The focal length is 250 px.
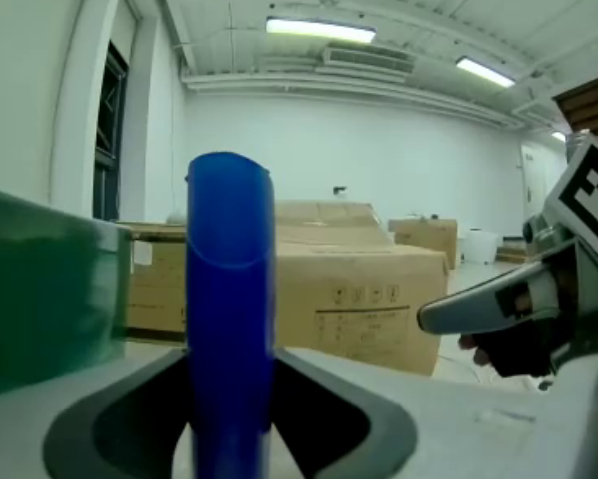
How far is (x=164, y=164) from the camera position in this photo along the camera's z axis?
200.2 centimetres

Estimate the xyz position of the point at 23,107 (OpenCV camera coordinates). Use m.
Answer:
(-1.085, -0.568, 0.526)

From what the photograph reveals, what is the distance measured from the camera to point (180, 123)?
8.330ft

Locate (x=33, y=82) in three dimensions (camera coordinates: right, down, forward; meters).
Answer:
(-1.094, -0.711, 0.549)

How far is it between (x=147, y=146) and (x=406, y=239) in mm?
3084

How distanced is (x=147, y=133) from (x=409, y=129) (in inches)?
142.15

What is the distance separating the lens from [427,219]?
2.997 meters

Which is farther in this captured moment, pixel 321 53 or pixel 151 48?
pixel 321 53

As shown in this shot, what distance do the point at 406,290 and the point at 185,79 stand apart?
10.617ft

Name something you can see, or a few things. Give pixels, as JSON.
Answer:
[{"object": "bottle", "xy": [229, 345]}]

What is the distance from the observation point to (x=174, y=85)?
219.6cm

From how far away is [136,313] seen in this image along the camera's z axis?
84.5 cm

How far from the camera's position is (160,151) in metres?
1.895

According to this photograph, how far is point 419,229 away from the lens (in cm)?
305.4

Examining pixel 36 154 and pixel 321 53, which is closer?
pixel 36 154

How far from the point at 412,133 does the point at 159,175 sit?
360.7 cm

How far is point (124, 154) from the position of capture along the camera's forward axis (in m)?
1.517
